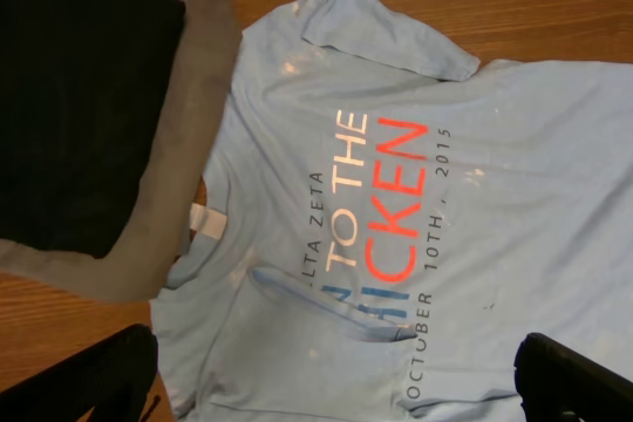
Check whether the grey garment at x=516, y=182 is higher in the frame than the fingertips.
Yes.
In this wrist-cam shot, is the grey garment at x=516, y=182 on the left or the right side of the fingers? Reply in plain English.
right
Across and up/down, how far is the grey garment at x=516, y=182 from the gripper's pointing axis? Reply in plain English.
Go 20.2 cm to the right and 8.7 cm down.
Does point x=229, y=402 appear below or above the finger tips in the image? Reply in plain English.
In the image, point x=229, y=402 is below the finger tips.
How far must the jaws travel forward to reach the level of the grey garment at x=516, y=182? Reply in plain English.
Roughly 33.2 cm.
